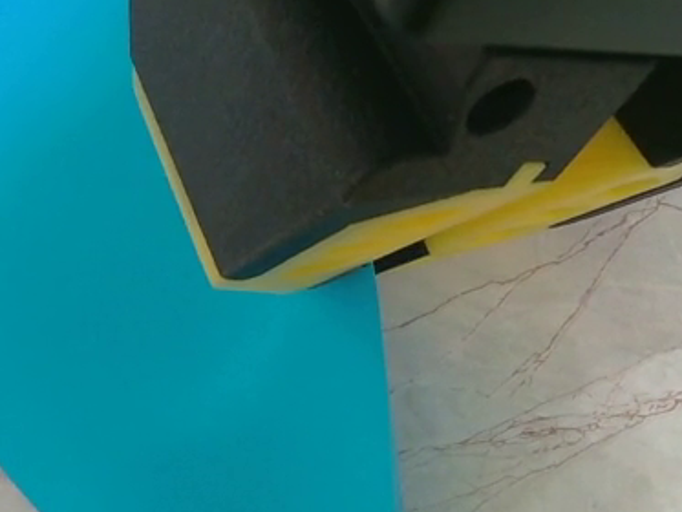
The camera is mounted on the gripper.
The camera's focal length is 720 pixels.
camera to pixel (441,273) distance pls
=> 5.5 inches.
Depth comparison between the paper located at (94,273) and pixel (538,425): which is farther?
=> The paper located at (94,273).
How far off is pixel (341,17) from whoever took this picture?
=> 2.5 inches.
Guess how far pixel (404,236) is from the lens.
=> 3.4 inches.
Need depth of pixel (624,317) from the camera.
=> 5.2 inches.
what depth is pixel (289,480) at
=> 5.4 inches.
